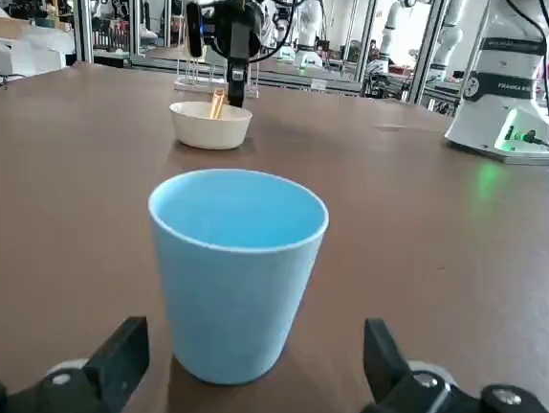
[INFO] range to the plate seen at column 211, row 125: 50 cm.
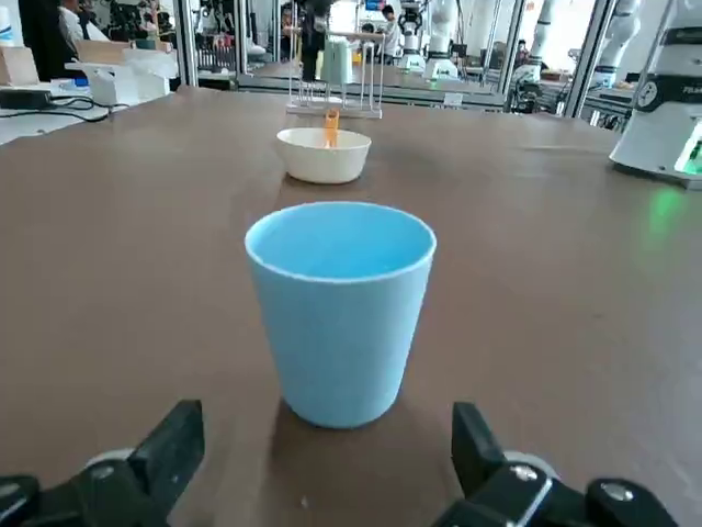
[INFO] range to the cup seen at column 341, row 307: 15 cm.
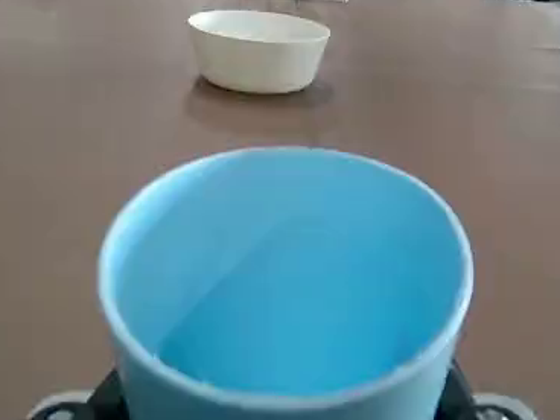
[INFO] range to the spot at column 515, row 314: 24 cm.
